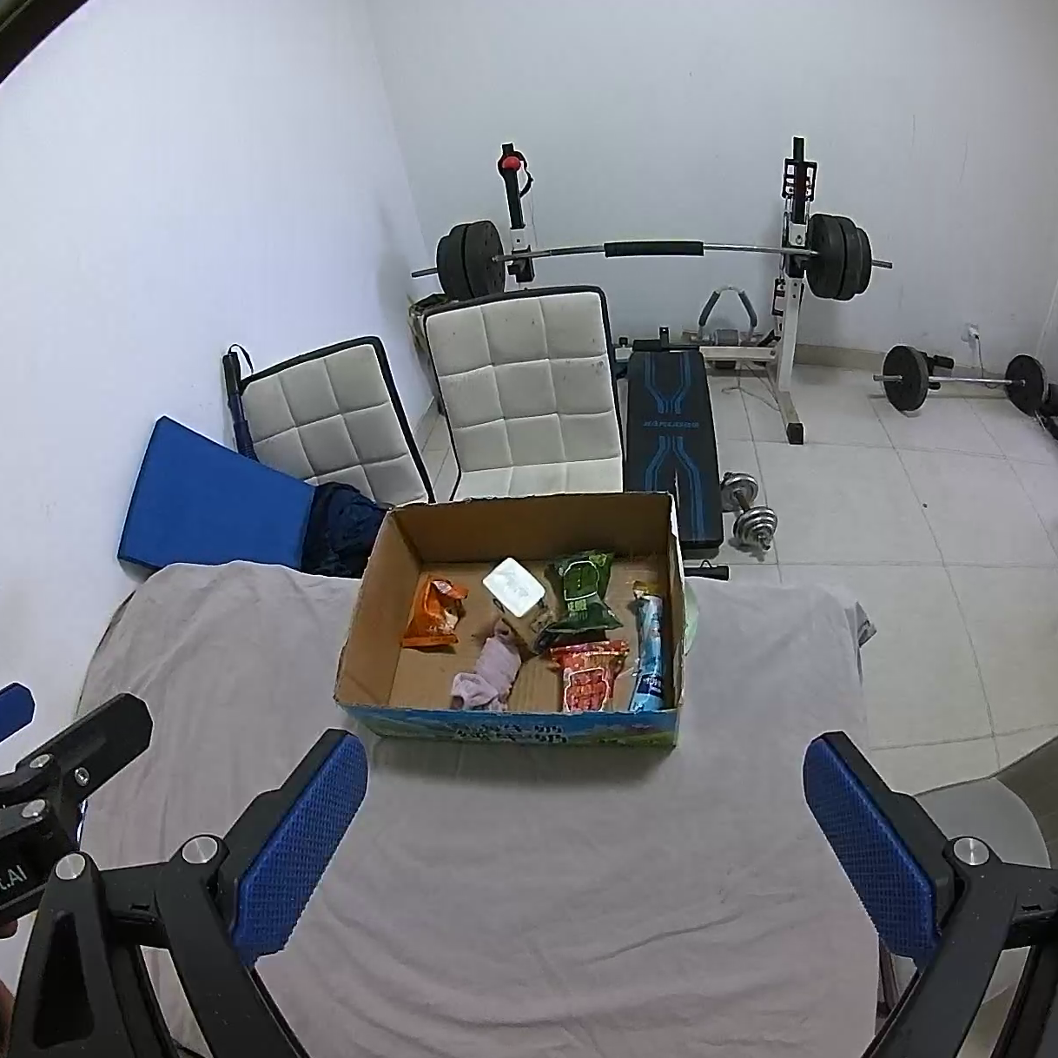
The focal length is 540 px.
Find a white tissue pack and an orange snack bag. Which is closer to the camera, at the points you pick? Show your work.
White tissue pack: at (514, 589), depth ≈ 52.2 cm
Orange snack bag: at (433, 612), depth ≈ 57.6 cm
Compare the depths: 52.2 < 57.6
Closer to the camera: white tissue pack
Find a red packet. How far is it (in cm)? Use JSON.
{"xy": [592, 676], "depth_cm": 51.7}
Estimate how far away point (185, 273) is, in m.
0.730
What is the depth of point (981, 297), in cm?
162.0
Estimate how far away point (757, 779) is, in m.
0.472
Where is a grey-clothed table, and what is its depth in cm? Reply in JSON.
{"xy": [762, 689], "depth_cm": 52.8}
